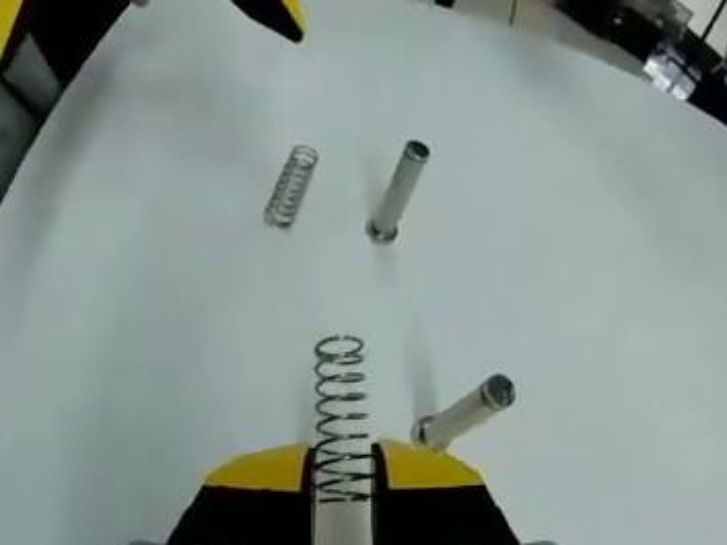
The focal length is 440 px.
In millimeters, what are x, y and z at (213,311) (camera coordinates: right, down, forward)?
(-65, 17, 181)

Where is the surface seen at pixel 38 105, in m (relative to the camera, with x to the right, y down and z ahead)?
(-0.222, -0.114, 0.223)

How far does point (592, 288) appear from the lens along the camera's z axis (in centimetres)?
25.3

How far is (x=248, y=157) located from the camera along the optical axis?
0.795 feet

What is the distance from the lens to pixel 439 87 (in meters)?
0.354

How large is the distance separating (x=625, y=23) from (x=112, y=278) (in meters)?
5.423

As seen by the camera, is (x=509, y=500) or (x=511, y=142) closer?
(x=509, y=500)

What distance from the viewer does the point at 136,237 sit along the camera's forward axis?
0.629 feet

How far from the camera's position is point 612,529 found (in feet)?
0.532

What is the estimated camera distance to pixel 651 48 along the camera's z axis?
3.759m

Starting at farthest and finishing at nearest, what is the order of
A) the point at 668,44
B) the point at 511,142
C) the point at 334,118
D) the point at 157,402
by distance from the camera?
the point at 668,44, the point at 511,142, the point at 334,118, the point at 157,402

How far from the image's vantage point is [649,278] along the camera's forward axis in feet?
0.920

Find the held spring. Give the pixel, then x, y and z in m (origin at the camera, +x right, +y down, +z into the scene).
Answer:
[340, 385], at (-0.009, 0.047, 0.178)

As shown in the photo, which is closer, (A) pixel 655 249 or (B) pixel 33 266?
(B) pixel 33 266

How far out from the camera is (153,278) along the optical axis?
0.598 feet

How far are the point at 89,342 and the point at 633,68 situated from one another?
4878mm

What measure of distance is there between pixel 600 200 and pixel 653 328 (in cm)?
11.9

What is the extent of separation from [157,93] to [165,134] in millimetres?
51
